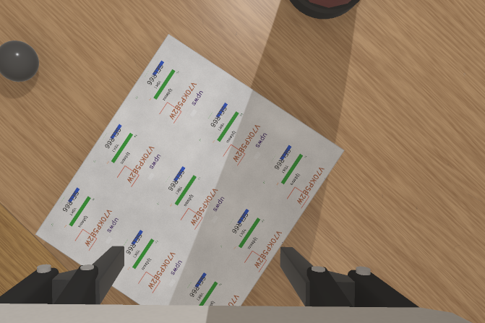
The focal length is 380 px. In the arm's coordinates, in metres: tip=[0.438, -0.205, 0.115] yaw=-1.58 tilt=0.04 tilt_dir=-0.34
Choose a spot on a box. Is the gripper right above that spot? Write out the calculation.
Box: at (190, 185)
Going straight down, the gripper lands at: (198, 201)
Error right in the picture ~ -0.008 m
Error up in the picture ~ 0.016 m
Picture right, in the arm's axes = (cos(yaw), sin(yaw)) = (cos(-1.58), sin(-1.58)) = (-0.009, -1.000)
Picture up, in the arm's axes = (-sin(yaw), cos(yaw)) = (1.000, -0.009)
Move = error right * picture right + error up * picture up = -0.008 * (-0.009, -1.000) + 0.016 * (1.000, -0.009) = (0.016, 0.008) m
Target = tip + move = (0.438, -0.205) + (0.016, 0.008) = (0.454, -0.197) m
Distance to move = sqrt(0.016**2 + 0.008**2) = 0.018 m
Lined up (within 0.02 m)? 0.018 < 0.02, so yes
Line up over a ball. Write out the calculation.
Ball: at (16, 61)
Going straight down, the gripper lands at: (198, 201)
Error right in the picture ~ -0.184 m
Error up in the picture ~ 0.140 m
Picture right, in the arm's axes = (cos(yaw), sin(yaw)) = (cos(-1.58), sin(-1.58)) = (-0.009, -1.000)
Picture up, in the arm's axes = (-sin(yaw), cos(yaw)) = (1.000, -0.009)
Move = error right * picture right + error up * picture up = -0.184 * (-0.009, -1.000) + 0.140 * (1.000, -0.009) = (0.142, 0.183) m
Target = tip + move = (0.438, -0.205) + (0.142, 0.183) = (0.580, -0.022) m
Distance to move = sqrt(0.142**2 + 0.183**2) = 0.232 m
Lined up already (within 0.02 m)? 0.232 >= 0.02, so no
